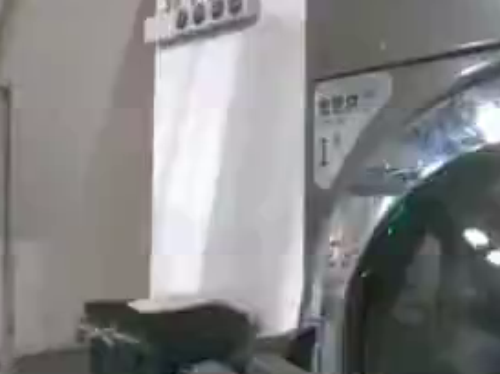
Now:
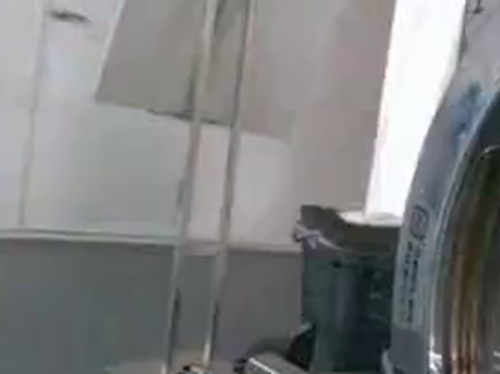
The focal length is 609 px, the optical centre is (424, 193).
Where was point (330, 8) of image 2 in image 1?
[97, 104]
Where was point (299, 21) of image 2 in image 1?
[66, 120]
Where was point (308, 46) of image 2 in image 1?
[77, 144]
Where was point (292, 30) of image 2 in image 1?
[59, 130]
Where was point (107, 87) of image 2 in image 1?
out of view
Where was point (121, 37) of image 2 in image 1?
out of view
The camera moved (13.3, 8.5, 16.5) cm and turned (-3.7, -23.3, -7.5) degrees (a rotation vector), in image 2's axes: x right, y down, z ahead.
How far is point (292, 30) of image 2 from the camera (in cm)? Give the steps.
In image 1: (59, 130)
Lens distortion: too large to triangulate
Estimated depth ≈ 161.9 cm
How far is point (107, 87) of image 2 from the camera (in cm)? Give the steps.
In image 1: out of view, so can't triangulate
Estimated depth ≈ 135.2 cm
